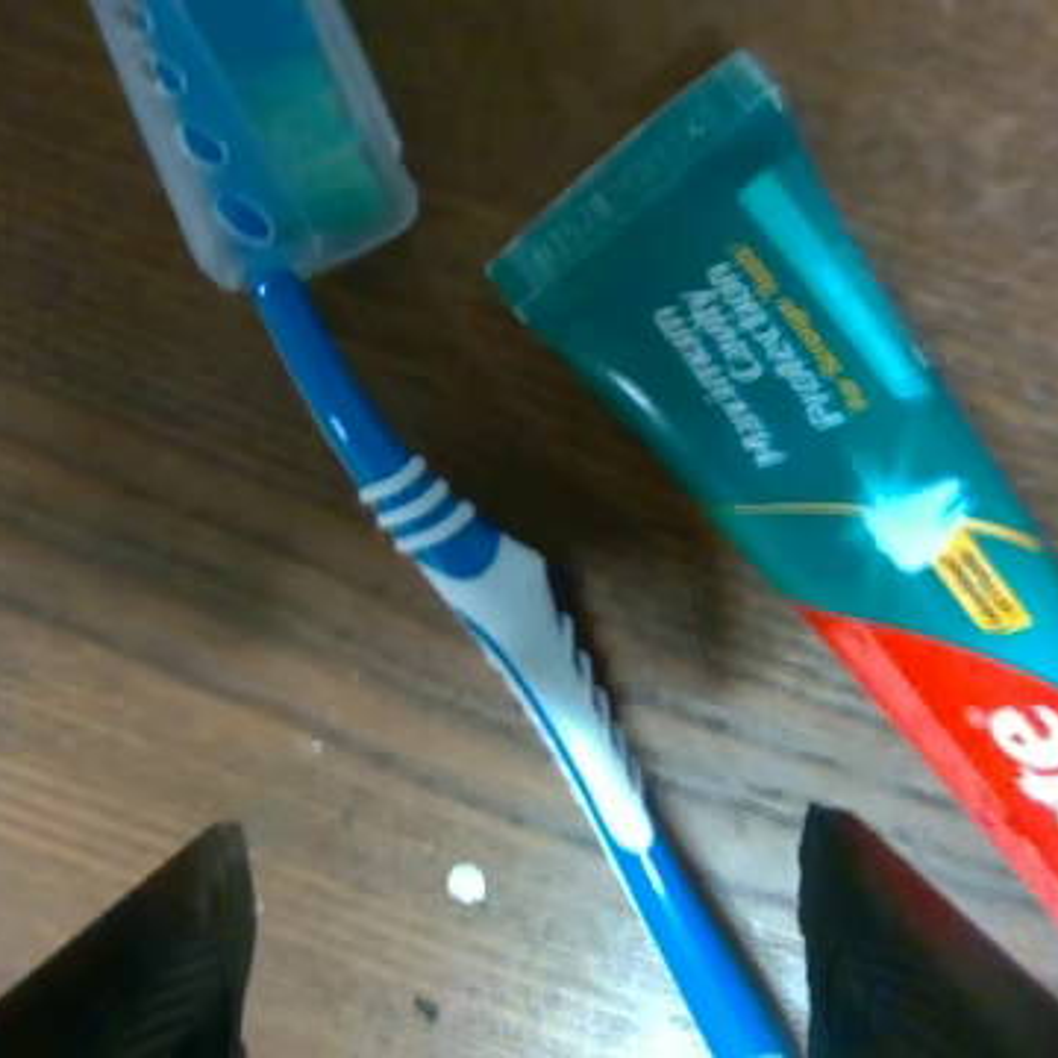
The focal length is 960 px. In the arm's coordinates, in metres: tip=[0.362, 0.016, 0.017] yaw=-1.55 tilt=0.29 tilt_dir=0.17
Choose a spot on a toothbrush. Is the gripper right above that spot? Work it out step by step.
Toothbrush: pixel (260, 113)
Spot straight below the gripper: (499, 771)
Error right in the picture ≈ -0.025 m
Error up in the picture ≈ 0.076 m
Picture right, in the arm's axes = (cos(yaw), sin(yaw)) = (cos(-1.55), sin(-1.55)) = (0.021, -1.000)
Picture up, in the arm's axes = (-sin(yaw), cos(yaw)) = (1.000, 0.021)
Move = error right × picture right + error up × picture up = -0.025 × (0.021, -1.000) + 0.076 × (1.000, 0.021) = (0.075, 0.027) m
New position = tip + move = (0.362, 0.016) + (0.075, 0.027) = (0.437, 0.043) m
Length of the move = √(0.075² + 0.027²) = 0.080 m
Lined up (within 0.02 m)? 0.080 ≥ 0.02, so no
